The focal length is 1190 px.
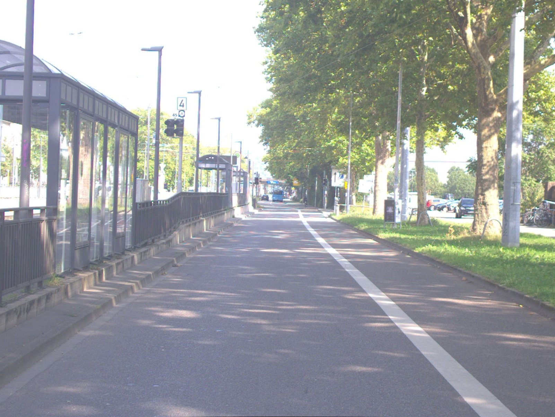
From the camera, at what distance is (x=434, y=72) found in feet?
176

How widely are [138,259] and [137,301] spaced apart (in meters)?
5.10

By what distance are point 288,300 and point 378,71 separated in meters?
33.8

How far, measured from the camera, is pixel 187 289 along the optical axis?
59.4 ft

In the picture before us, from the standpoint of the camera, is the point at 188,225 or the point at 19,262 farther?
the point at 188,225

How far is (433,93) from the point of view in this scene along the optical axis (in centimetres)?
5361

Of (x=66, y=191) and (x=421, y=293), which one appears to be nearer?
(x=66, y=191)

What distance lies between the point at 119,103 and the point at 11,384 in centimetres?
1021

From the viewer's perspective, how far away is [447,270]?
2310 cm

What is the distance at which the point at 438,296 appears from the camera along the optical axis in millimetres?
17205

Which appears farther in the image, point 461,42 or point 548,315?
point 461,42

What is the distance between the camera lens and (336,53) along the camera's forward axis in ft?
170

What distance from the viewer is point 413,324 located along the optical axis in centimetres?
1373

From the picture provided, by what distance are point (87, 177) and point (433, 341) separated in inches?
237

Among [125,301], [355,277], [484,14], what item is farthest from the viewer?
[484,14]

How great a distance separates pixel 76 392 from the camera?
8963 millimetres

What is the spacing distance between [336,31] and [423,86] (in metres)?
4.33

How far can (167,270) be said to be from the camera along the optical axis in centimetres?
2132

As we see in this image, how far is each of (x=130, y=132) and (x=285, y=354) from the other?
33.0 ft

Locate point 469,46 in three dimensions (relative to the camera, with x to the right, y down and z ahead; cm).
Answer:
(677, -567, 4188)

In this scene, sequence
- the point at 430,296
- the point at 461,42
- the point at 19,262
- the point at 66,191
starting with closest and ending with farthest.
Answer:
the point at 19,262, the point at 66,191, the point at 430,296, the point at 461,42

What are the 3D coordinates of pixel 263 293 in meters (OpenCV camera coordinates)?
(-0.21, 1.25, 17.72)

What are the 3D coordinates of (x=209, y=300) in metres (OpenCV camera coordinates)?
(-0.93, 1.26, 16.35)
